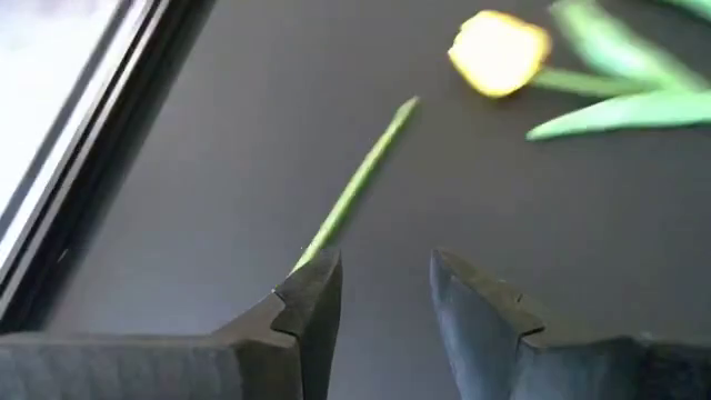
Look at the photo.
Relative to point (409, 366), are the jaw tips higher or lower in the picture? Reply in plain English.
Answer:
In the picture, the jaw tips appear higher than point (409, 366).
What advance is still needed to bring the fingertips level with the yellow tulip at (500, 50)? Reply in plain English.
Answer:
10.8 cm in the pointing direction.
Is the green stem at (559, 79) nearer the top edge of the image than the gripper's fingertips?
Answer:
Yes.
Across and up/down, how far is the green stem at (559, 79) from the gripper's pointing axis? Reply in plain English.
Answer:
It's 10.3 cm right and 5.2 cm up in the gripper's frame.
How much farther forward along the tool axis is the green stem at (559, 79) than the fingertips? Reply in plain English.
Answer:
Approximately 11.6 cm.
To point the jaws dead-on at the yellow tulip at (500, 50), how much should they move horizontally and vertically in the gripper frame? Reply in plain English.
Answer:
Move 6.4 cm right and 6.6 cm up.
